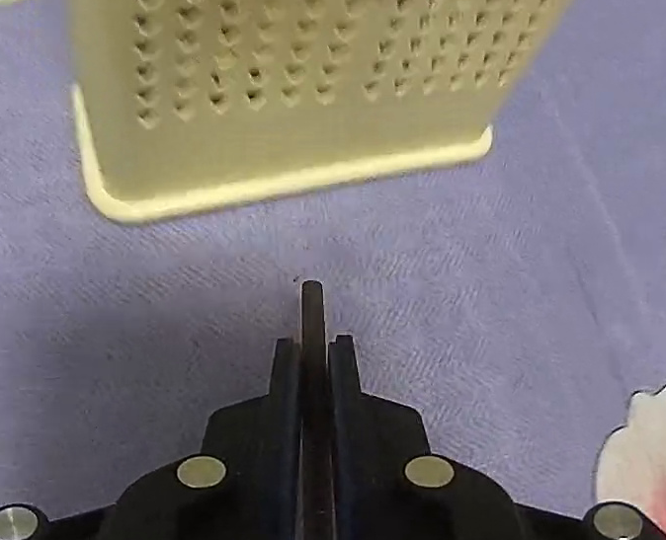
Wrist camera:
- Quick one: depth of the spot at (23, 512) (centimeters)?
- Its depth is about 7.1 cm.
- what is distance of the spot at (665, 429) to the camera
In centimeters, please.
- 16.3 cm from the camera.
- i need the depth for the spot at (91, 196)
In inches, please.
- Maybe 6.2 in.
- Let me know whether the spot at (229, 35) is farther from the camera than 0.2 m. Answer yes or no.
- no
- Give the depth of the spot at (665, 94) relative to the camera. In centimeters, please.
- That's 25.1 cm.
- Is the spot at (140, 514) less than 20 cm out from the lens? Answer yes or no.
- yes
